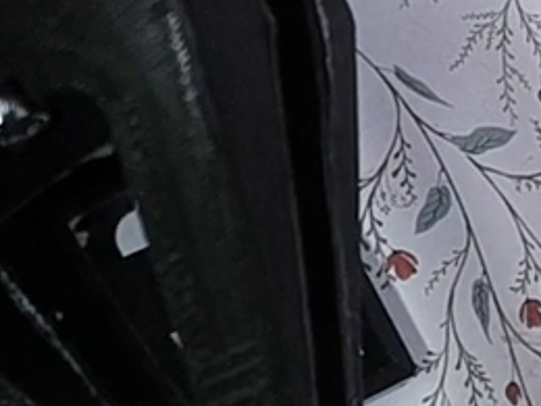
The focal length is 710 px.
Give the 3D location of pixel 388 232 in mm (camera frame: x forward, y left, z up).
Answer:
(262, -44, -11)

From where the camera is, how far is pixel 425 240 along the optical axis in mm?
261

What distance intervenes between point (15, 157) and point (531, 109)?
0.856ft

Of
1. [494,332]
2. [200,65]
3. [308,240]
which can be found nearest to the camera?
[200,65]

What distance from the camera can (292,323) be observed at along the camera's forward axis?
0.217 ft

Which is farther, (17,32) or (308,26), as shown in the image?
(308,26)

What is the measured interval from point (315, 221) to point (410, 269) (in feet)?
0.600

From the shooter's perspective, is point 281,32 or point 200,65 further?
point 281,32

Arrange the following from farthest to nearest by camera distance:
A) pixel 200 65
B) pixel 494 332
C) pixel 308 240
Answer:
pixel 494 332 > pixel 308 240 > pixel 200 65

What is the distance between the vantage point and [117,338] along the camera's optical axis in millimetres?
90

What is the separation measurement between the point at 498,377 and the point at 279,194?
0.201 meters

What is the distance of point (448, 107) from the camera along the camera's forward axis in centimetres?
28.6

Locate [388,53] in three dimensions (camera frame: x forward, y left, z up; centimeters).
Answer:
(29.7, -5.0, 6.4)

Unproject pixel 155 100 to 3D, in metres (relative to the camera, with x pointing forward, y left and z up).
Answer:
(0.057, 0.009, 0.008)

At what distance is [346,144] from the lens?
88 millimetres

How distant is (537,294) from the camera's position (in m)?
0.253

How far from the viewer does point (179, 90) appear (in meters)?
0.057

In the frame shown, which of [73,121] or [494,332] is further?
[494,332]

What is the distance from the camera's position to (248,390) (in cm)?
6.5

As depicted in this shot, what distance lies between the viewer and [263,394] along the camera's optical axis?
0.065 meters

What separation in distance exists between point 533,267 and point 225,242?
0.732ft

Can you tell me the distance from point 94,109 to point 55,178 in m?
0.014

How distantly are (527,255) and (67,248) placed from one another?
0.208 meters
